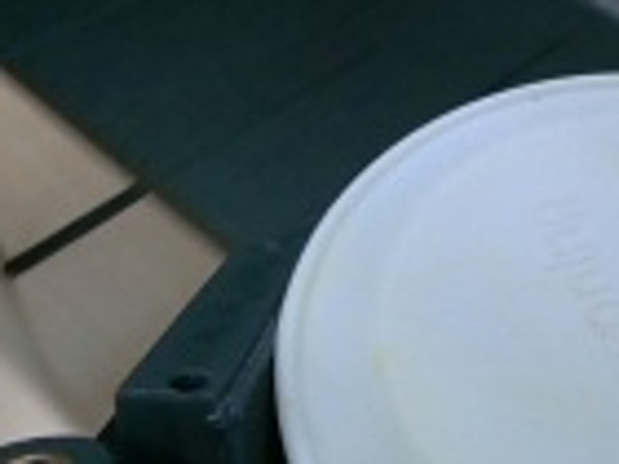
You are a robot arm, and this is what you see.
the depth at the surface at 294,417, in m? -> Roughly 0.077 meters from the viewpoint.
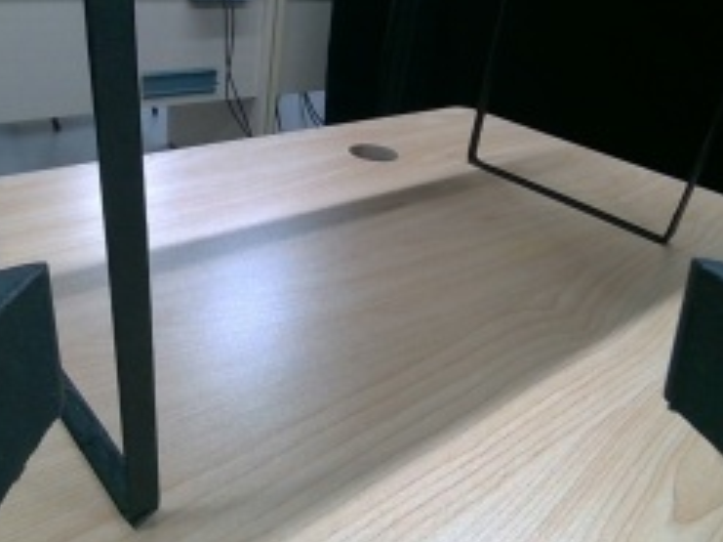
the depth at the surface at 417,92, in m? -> Roughly 1.399 meters from the viewpoint.
